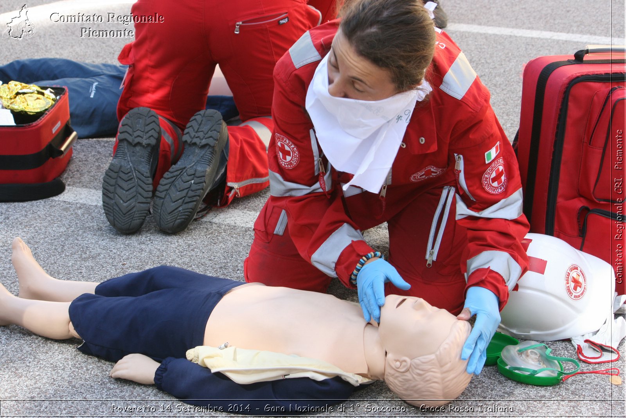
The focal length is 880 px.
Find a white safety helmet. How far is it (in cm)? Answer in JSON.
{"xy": [558, 292], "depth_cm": 182.7}
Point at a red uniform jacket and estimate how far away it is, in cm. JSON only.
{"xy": [415, 170], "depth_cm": 181.7}
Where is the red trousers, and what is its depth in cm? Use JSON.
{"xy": [403, 250], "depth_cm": 197.3}
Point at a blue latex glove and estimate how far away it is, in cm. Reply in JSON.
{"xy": [481, 325], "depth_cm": 159.6}
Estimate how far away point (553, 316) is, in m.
1.835
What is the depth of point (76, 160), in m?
2.576
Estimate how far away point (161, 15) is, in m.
2.237
